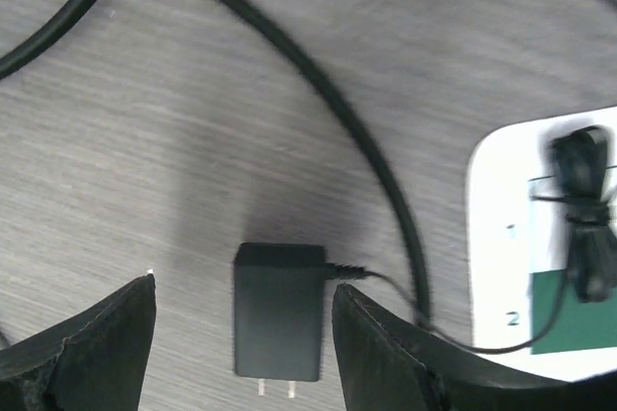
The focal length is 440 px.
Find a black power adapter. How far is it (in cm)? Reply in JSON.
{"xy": [281, 271], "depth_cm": 15.8}
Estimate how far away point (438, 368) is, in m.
0.08
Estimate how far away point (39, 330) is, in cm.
20.9
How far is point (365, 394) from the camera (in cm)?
10.7
